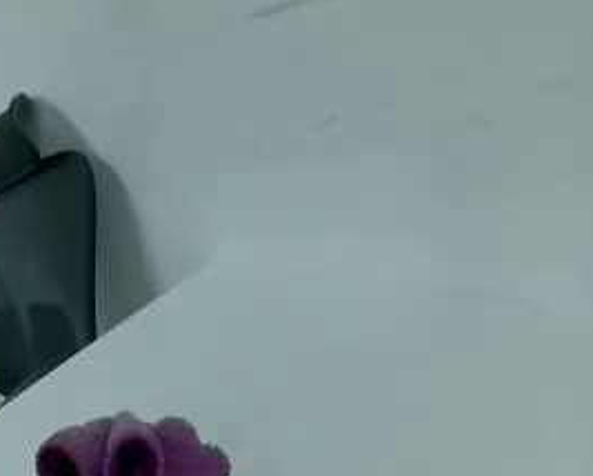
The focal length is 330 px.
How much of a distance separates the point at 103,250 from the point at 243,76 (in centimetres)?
43.6

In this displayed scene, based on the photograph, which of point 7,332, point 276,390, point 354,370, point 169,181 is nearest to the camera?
point 276,390

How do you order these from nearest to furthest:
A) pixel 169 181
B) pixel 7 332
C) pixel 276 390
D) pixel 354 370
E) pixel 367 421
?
1. pixel 367 421
2. pixel 276 390
3. pixel 354 370
4. pixel 169 181
5. pixel 7 332

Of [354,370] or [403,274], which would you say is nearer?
[354,370]

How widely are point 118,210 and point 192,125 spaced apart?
22.7cm

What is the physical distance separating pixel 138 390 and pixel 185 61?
1.309ft

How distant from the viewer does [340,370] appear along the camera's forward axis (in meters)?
0.268

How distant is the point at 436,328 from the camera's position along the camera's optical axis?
321 millimetres

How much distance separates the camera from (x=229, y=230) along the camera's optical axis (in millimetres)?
487

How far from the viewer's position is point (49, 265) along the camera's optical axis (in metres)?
0.529

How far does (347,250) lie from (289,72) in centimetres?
20.4

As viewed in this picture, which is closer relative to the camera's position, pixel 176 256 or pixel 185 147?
pixel 185 147

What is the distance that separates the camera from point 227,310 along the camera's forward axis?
14.67 inches

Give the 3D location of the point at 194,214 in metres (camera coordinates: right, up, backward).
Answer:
(-0.146, 0.039, -0.501)

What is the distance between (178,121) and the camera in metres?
0.455

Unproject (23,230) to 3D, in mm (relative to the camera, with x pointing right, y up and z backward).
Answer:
(-519, 54, -530)

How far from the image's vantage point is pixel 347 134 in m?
0.388

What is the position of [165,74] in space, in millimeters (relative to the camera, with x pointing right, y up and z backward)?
(-153, 227, -437)

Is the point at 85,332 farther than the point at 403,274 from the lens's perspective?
Yes

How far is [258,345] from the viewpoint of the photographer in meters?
0.303

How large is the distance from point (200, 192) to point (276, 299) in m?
0.197

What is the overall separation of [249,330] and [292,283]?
0.354ft

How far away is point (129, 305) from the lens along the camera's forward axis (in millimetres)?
636
